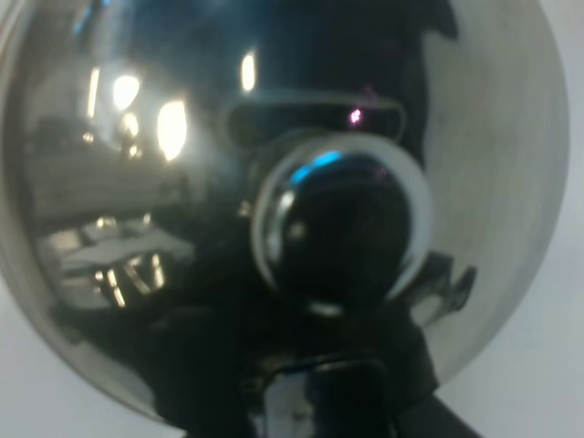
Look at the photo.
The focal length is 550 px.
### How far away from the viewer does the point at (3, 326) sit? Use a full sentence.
From the viewpoint of this photo, the point at (3, 326) is 21.7 cm away.

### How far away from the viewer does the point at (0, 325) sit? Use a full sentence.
From the viewpoint of this photo, the point at (0, 325) is 21.6 cm away.

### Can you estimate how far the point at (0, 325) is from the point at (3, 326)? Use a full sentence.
The vector from the point at (3, 326) to the point at (0, 325) has a length of 0.1 cm.

